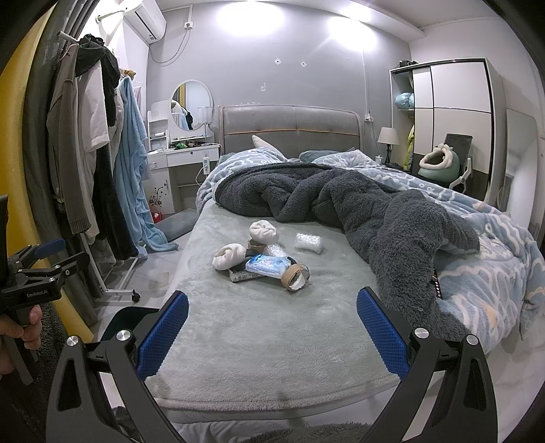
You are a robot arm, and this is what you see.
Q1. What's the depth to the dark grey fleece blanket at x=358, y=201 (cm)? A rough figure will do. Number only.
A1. 48

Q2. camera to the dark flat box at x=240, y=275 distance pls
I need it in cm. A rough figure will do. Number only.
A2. 38

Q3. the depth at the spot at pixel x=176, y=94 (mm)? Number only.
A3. 1661

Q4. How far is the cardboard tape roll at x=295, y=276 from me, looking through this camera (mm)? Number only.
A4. 364

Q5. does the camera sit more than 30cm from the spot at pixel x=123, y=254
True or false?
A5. true

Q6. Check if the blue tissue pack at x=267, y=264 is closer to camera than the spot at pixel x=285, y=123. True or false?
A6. true

